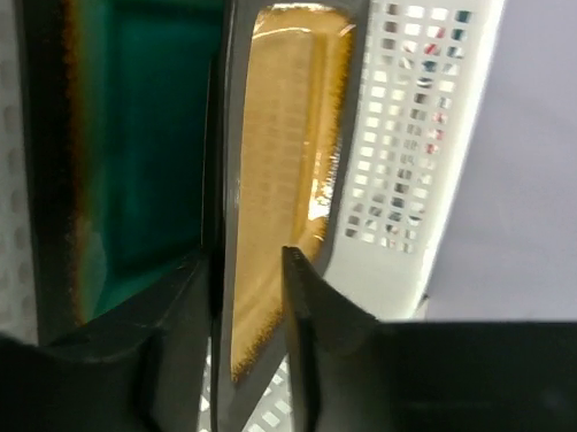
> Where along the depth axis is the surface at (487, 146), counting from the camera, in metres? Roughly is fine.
0.69 metres
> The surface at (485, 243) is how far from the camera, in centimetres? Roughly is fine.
75 centimetres
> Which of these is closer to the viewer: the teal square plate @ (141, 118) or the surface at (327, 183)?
The teal square plate @ (141, 118)
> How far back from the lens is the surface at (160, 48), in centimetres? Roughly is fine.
18 centimetres
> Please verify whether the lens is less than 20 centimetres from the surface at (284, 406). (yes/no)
No
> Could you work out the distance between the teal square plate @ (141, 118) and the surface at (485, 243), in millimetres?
684 millimetres
